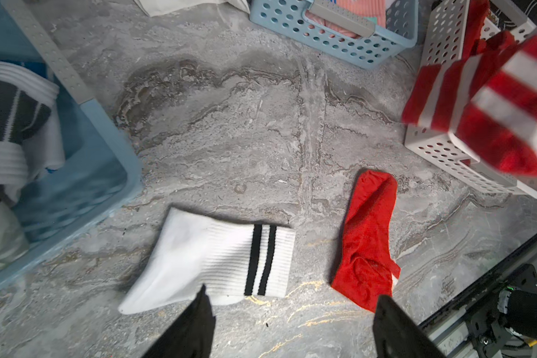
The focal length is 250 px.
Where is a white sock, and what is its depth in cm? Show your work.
Location: (223, 255)
Endpoints: (148, 260), (286, 285)
Size in pixels = sqrt((286 - 148)**2 + (285 - 260)**2) = 140 px
Real size ~ 14.2 cm
Depth = focal length * real size / size in pixels = 250 * 14.2 / 140 = 25.4 cm
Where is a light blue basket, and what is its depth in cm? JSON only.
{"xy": [281, 1], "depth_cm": 27.8}
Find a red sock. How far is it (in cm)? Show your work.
Location: (367, 270)
Endpoints: (359, 305), (388, 173)
Size in pixels = sqrt((388 - 359)**2 + (305 - 173)**2) = 135 px
Real size ~ 17.1 cm
Depth = focal length * real size / size in pixels = 250 * 17.1 / 135 = 31.7 cm
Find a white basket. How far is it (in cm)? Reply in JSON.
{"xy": [440, 148], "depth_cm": 34.8}
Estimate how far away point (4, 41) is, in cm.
21.6
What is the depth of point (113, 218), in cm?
23.6
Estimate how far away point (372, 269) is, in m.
0.306
